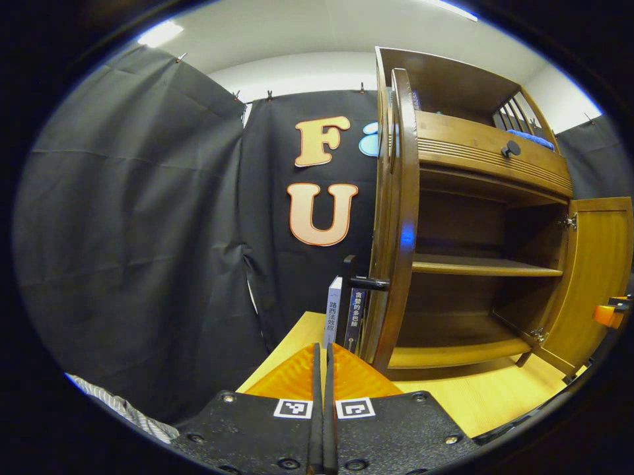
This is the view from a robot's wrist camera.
Quick check: how far is point x=292, y=175 from point x=244, y=337? Measure in cm. Answer: 90.9
nearer the camera? point x=469, y=142 or point x=442, y=200 Answer: point x=469, y=142
quick q: point x=426, y=307 farther from cam than point x=244, y=337? Answer: No.
Depth of point x=244, y=301 from the viewer? Measure in cm. Answer: 89.9
